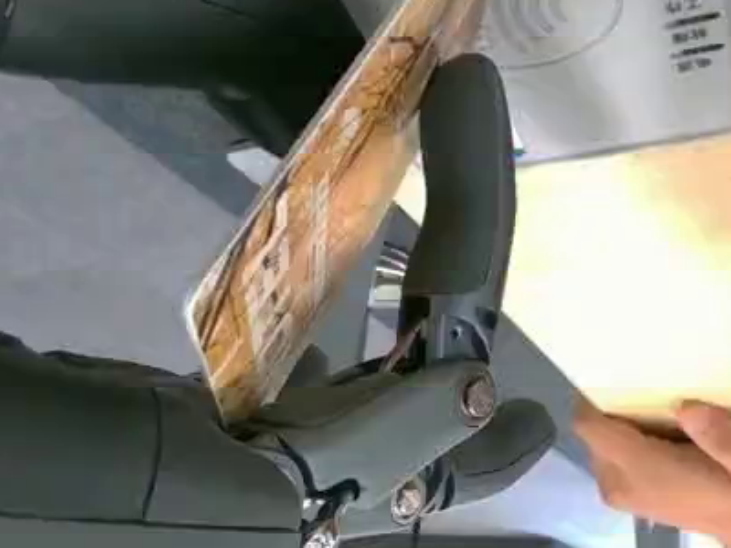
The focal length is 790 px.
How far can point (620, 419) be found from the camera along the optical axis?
0.448 metres

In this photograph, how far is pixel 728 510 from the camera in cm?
40.7

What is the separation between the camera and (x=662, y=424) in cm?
44.8

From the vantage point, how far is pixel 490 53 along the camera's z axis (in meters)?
0.150

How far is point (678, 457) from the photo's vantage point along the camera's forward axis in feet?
1.386
